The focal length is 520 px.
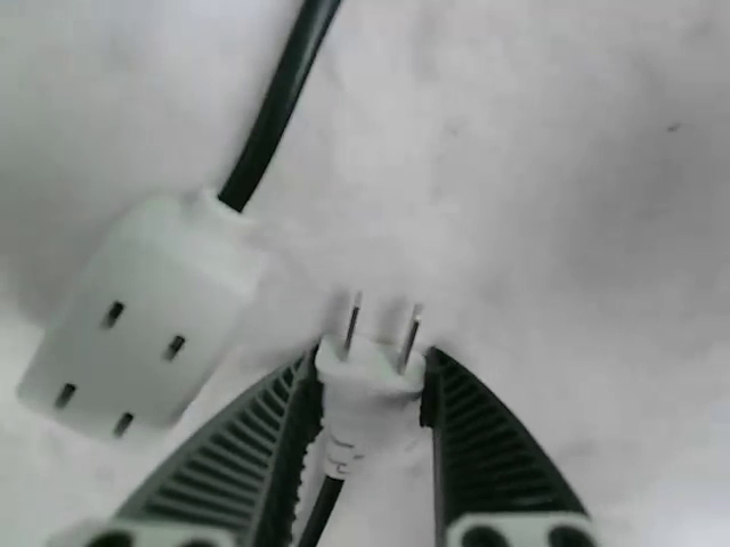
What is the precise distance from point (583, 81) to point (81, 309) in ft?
0.366

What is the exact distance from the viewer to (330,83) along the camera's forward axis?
100mm

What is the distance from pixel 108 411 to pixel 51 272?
0.118 feet

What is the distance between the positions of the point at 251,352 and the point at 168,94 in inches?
2.69

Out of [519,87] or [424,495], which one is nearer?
[519,87]

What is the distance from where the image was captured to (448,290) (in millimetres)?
123

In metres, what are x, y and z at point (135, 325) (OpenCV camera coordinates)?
(-0.048, 0.013, 0.113)

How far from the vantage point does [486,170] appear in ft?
0.351

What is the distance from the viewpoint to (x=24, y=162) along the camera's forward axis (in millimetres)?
110

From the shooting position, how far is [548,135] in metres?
0.102

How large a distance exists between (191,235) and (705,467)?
0.150m

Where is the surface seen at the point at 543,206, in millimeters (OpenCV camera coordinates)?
(40, -13, 110)

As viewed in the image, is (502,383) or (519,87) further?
(502,383)

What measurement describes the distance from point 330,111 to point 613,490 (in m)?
0.136

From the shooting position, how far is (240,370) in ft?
0.464

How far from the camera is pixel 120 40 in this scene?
95mm

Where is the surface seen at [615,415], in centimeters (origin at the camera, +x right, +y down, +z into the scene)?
(6.9, 3.9, 13.7)

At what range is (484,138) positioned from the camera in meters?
0.104

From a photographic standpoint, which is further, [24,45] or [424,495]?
[424,495]

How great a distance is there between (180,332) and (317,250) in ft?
0.116

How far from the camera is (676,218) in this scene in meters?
0.109
